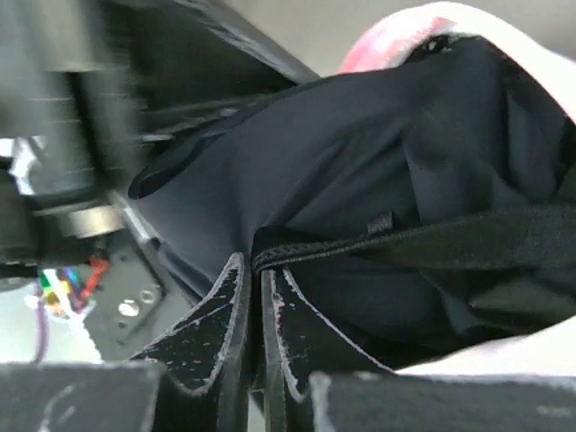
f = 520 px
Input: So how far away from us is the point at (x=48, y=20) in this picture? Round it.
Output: 5 inches
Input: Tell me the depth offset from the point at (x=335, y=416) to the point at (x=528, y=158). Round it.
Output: 5 inches
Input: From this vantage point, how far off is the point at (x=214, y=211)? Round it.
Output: 6 inches
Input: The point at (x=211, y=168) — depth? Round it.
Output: 6 inches
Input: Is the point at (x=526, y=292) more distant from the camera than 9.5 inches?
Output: no
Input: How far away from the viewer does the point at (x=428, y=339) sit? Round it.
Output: 6 inches
